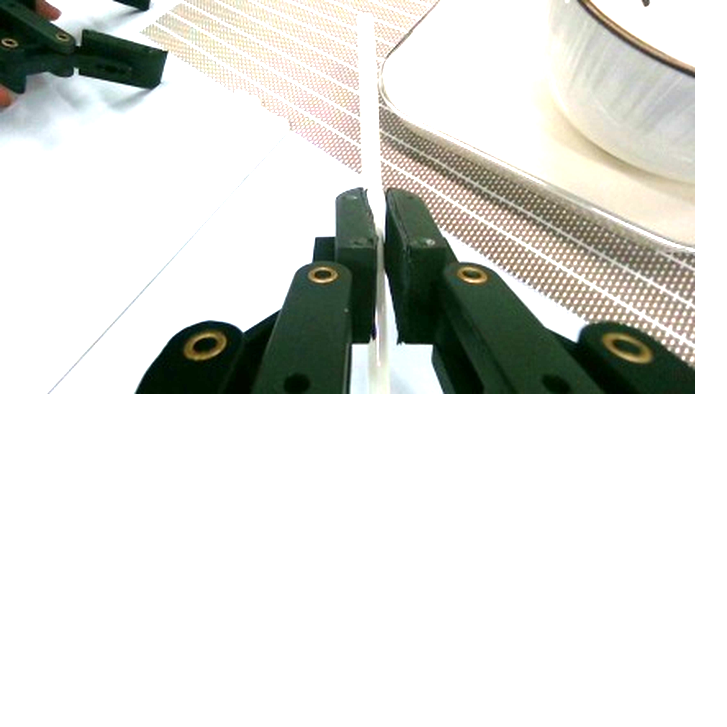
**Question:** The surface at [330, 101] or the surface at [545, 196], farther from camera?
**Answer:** The surface at [330, 101].

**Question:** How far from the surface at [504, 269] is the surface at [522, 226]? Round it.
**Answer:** Around 2 cm.

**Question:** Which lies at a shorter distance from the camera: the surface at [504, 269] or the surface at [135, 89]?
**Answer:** The surface at [504, 269].

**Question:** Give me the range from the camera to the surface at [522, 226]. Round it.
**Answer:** Around 14 cm.

